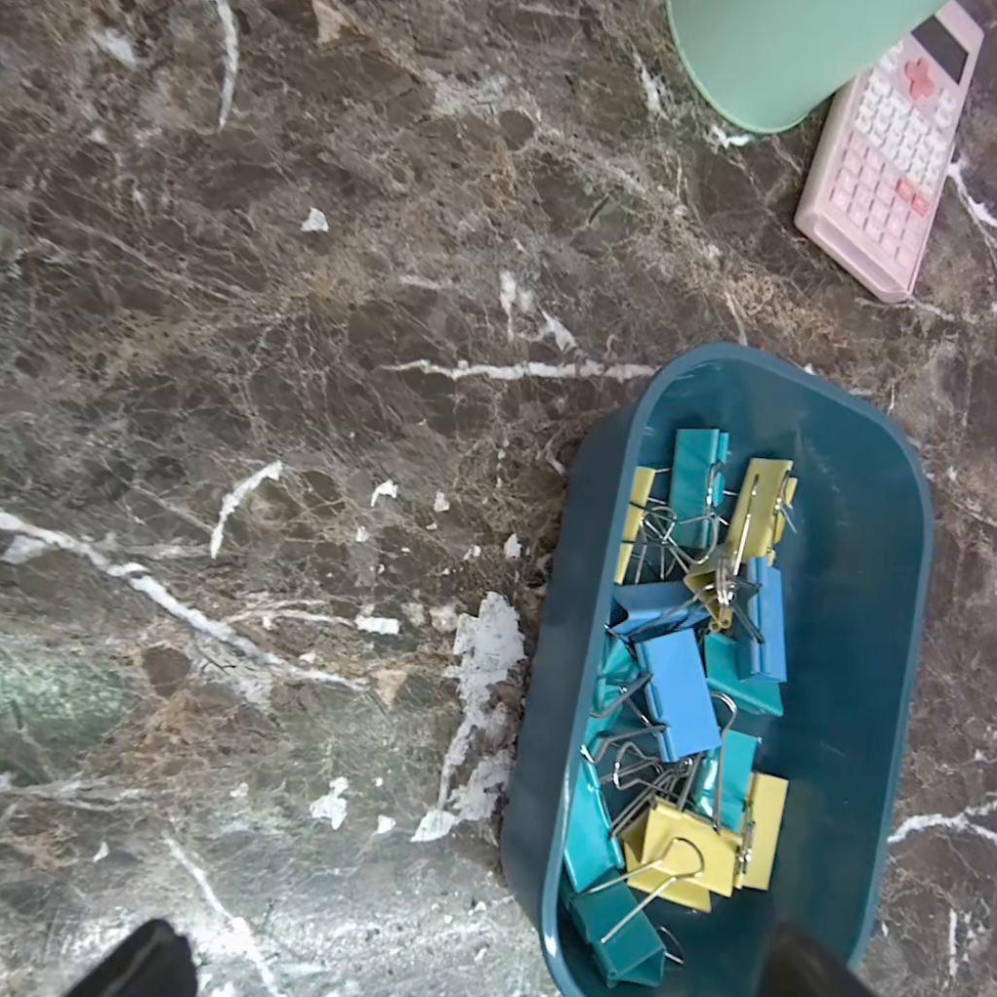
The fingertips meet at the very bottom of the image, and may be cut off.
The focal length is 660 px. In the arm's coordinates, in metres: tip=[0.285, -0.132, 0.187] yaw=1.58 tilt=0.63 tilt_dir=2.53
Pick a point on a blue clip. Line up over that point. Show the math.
Blue clip: at (670, 656)
Spot straight below the gripper: (295, 737)
Offset right in the image: about 0.157 m
Offset up in the image: about 0.026 m
Image right, in the arm's axes = (cos(yaw), sin(yaw)) = (cos(1.58), sin(1.58)) = (-0.009, 1.000)
Image up, in the arm's axes = (-sin(yaw), cos(yaw)) = (-1.000, -0.009)
Move = offset right * image right + offset up * image up = 0.157 * (-0.009, 1.000) + 0.026 * (-1.000, -0.009) = (-0.027, 0.157) m
Target = tip + move = (0.285, -0.132) + (-0.027, 0.157) = (0.258, 0.025) m
Distance to move = sqrt((-0.027)^2 + 0.157^2) = 0.159 m
Lined up before moving (within 0.02 m)? 0.159 >= 0.02, so no
